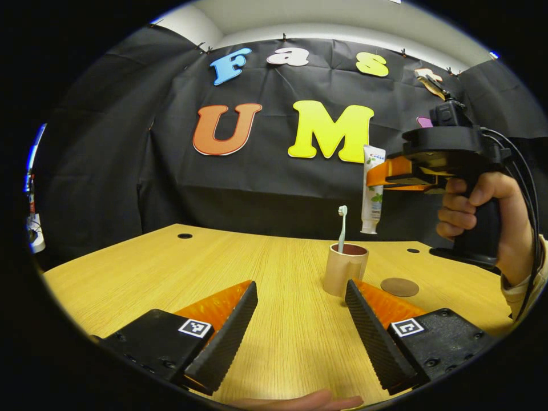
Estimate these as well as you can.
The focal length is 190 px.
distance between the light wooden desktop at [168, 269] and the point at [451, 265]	29.3 in
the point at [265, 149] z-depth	26.2 in
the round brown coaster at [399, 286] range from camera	10.8 in
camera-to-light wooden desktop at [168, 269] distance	12.1 in
